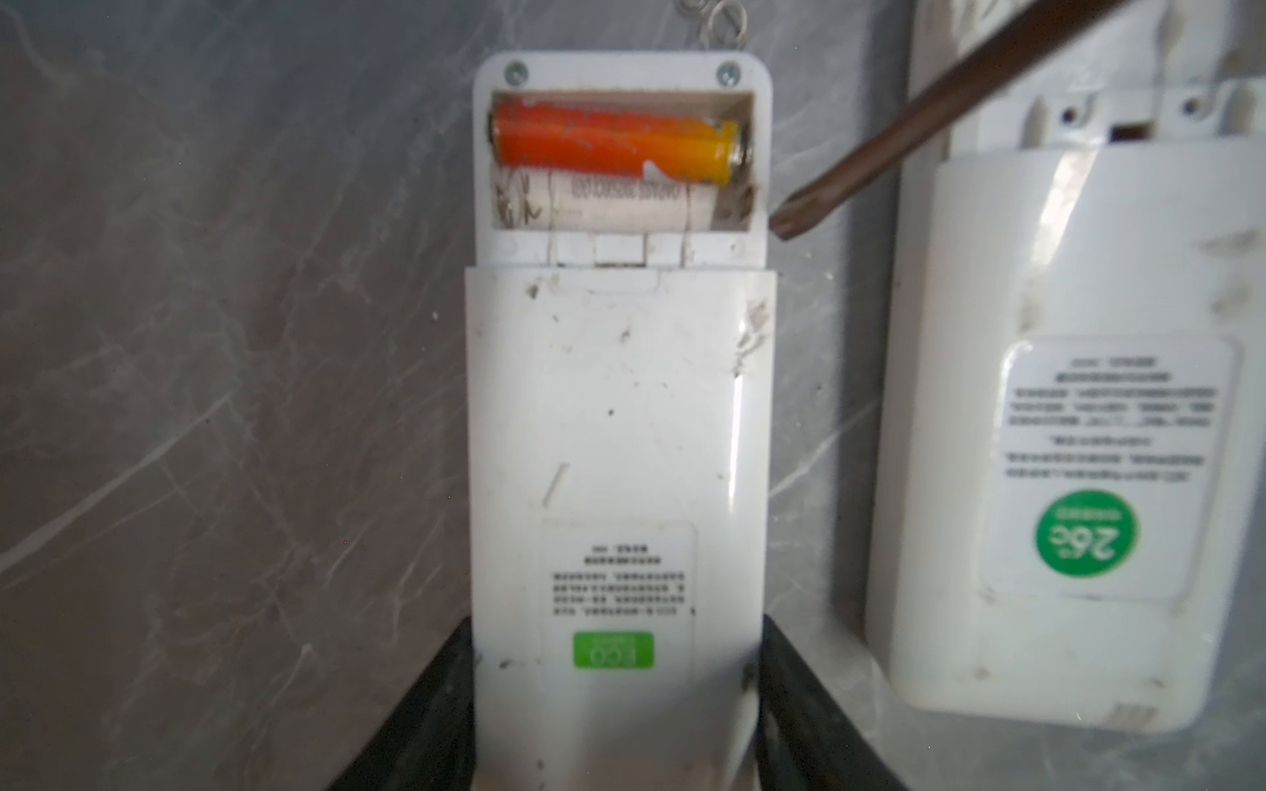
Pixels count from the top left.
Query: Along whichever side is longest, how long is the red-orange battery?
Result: 4.4 centimeters
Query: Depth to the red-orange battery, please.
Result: 7.5 centimeters
